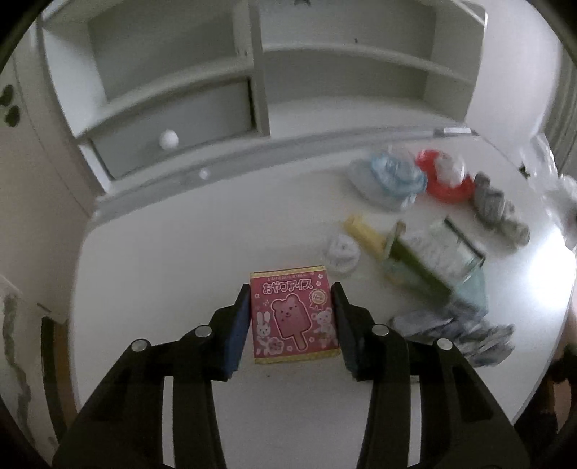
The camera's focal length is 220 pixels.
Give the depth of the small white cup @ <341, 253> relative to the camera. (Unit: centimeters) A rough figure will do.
Roughly 16 cm.
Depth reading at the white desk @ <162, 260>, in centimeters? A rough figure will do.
Its depth is about 18 cm.
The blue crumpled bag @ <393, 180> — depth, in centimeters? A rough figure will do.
Looks like 19 cm.
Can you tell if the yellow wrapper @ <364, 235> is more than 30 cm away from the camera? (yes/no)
no
